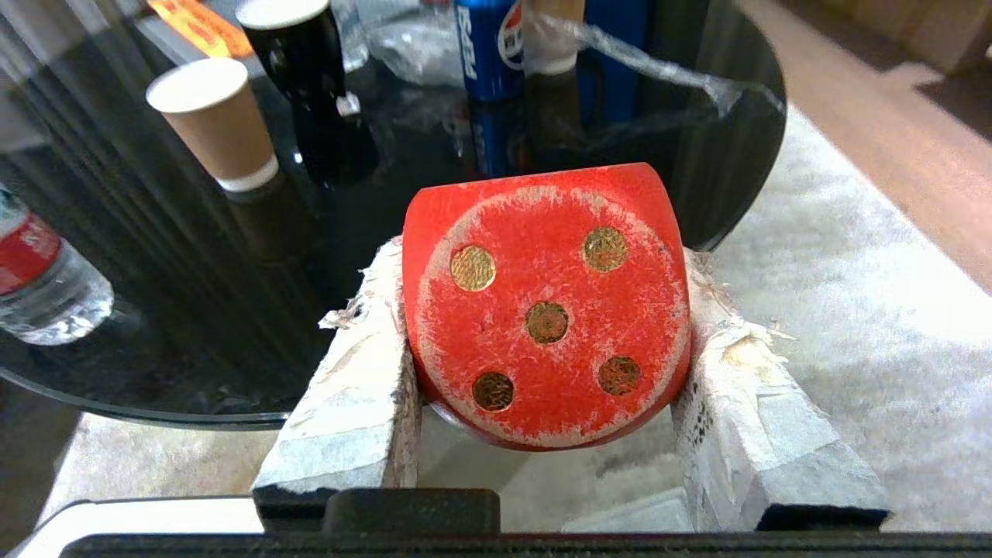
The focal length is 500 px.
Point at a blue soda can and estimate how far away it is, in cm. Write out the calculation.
Position in the image: (483, 64)
Edges: (461, 50), (522, 49)
Apparent span = √((522 - 461)² + (50 - 49)²) = 61 px
Actual span ≈ 6.1 cm
Distance = focal length × actual span / apparent span = 500 × 6.1 / 61 = 50.0 cm
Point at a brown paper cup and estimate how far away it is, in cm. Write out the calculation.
Position in the image: (201, 95)
Edges: (190, 148), (253, 94)
Apparent span = √((253 - 190)² + (148 - 94)²) = 83 px
Actual span ≈ 7.2 cm
Distance = focal length × actual span / apparent span = 500 × 7.2 / 83 = 43.4 cm
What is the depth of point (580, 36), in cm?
49.4
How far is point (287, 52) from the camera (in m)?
0.482
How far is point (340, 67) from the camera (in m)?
0.527
